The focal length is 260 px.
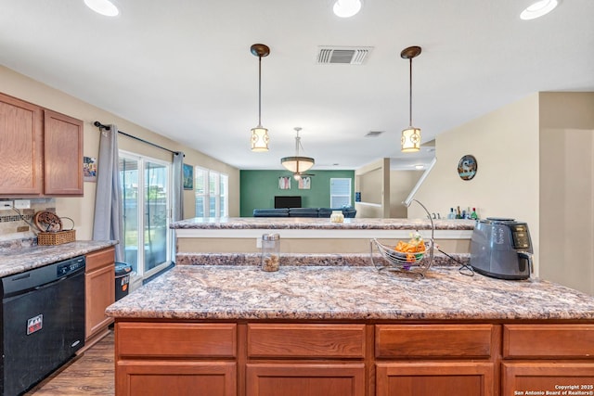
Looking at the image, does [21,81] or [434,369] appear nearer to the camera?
[434,369]

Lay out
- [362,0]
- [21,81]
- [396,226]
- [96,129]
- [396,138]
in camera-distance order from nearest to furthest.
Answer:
1. [362,0]
2. [396,226]
3. [21,81]
4. [96,129]
5. [396,138]

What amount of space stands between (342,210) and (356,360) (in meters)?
5.88

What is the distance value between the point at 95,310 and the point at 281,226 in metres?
1.99

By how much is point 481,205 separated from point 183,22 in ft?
11.7

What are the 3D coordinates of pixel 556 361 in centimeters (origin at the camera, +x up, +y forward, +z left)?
(-70, 111, -111)

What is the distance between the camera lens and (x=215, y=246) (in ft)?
5.81

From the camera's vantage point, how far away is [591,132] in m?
2.50

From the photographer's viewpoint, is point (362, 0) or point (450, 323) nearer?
point (450, 323)

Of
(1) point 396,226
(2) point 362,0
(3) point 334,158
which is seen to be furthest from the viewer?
(3) point 334,158

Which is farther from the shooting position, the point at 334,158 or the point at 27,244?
the point at 334,158

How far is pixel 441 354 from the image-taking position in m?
1.11

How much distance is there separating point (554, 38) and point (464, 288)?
1.74 metres

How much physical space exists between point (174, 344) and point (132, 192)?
3.48 meters

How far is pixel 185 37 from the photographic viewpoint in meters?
1.69

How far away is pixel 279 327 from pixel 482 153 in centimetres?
333

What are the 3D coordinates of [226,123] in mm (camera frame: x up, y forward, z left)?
(1046, 3646, 988)

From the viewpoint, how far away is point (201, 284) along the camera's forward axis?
1.40 meters

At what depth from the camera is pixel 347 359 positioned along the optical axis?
1.11 m

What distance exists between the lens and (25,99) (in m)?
2.25

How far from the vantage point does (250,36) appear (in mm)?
1684

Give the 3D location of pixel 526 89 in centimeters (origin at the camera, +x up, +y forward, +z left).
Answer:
(103, 246, -218)

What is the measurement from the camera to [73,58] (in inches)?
76.9
